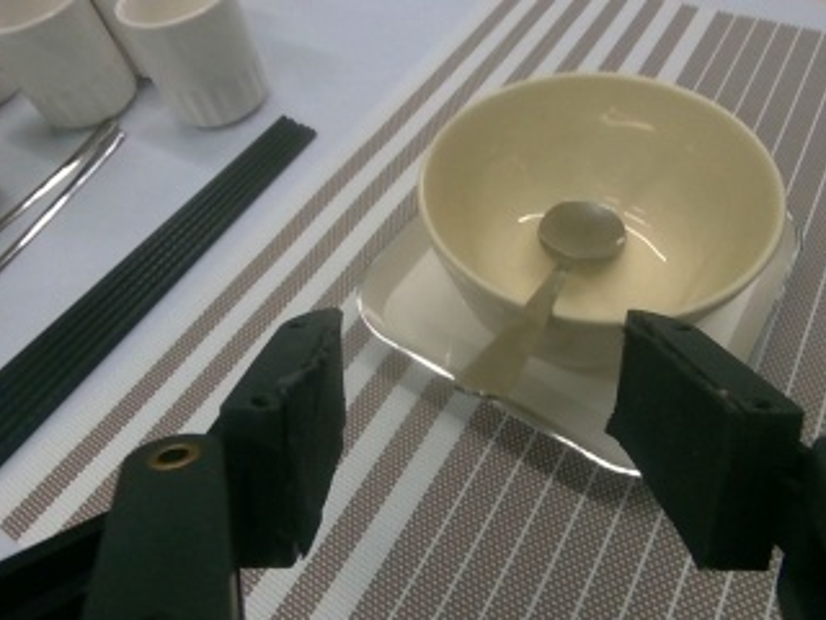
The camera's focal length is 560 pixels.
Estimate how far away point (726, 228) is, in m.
0.207
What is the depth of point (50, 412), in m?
0.243
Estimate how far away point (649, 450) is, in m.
0.089
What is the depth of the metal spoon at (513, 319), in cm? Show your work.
Physical size ≈ 9.8 cm
Edge pixels: (463, 383), (603, 207)
Size in the image = √((603 − 463)² + (383 − 207)²) = 225 px
Distance = focal length × physical size / size in the image = 560 × 9.8 / 225 = 24.4 cm
